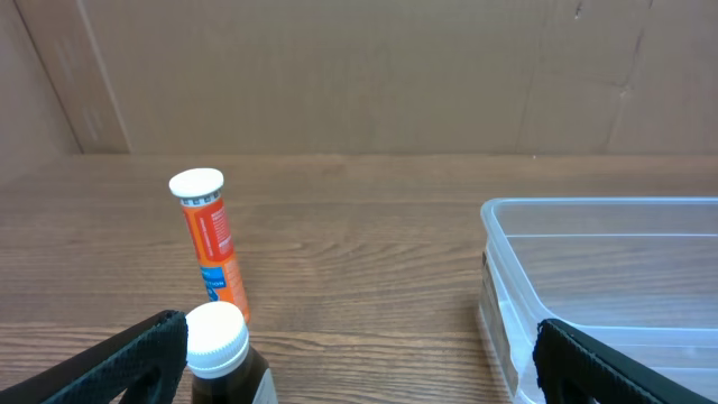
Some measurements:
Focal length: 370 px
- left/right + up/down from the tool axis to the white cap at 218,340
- Left: 63 millimeters, down: 54 millimeters
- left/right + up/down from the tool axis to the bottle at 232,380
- Left: 58 millimeters, down: 75 millimeters
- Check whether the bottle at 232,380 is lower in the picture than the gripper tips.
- Yes
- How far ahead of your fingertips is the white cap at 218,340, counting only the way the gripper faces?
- 48 millimeters
